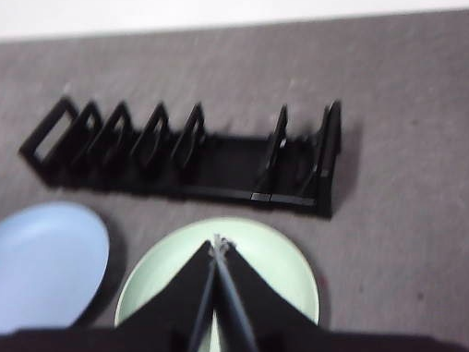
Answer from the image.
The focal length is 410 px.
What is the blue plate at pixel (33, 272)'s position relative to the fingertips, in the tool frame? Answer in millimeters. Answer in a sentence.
For the jaws to reach the blue plate at pixel (33, 272), they need to travel 224 millimetres left, 225 millimetres down and 310 millimetres forward.
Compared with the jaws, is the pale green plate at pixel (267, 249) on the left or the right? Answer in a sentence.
With the gripper as reference, the pale green plate at pixel (267, 249) sits to the right.
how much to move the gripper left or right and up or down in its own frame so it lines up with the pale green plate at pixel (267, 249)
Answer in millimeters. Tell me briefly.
Move the gripper 51 millimetres right and 171 millimetres down.
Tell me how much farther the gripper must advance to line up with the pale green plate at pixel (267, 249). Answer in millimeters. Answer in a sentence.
The along-axis distance from the fingertips to the pale green plate at pixel (267, 249) works out to 271 millimetres.
